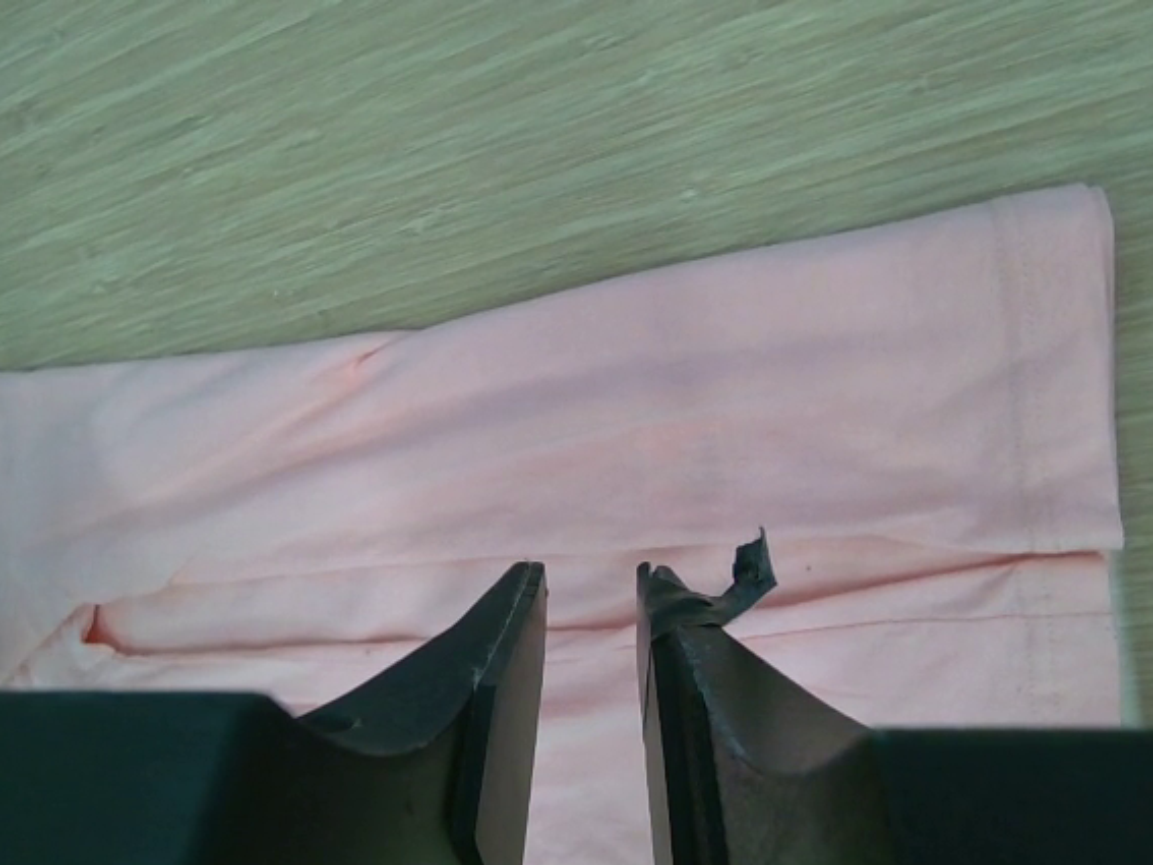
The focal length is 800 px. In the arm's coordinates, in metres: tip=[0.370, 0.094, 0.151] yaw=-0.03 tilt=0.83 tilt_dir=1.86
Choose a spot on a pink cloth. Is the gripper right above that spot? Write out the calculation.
Pink cloth: at (267, 520)
Going straight down, the gripper lands at: (720, 505)
Offset right in the picture ≈ -0.190 m
Offset up in the picture ≈ -0.014 m
Picture right, in the arm's axes = (cos(yaw), sin(yaw)) = (cos(-0.03), sin(-0.03)) = (1.000, -0.030)
Picture up, in the arm's axes = (-sin(yaw), cos(yaw)) = (0.030, 1.000)
Move = offset right · picture right + offset up · picture up = -0.190 · (1.000, -0.030) + (-0.014) · (0.030, 1.000) = (-0.190, -0.008) m
Goal = tip + move = (0.370, 0.094) + (-0.190, -0.008) = (0.180, 0.086) m
Length of the move = √((-0.190)² + (-0.008)²) = 0.190 m
Lined up (within 0.02 m)? 0.190 ≥ 0.02, so no
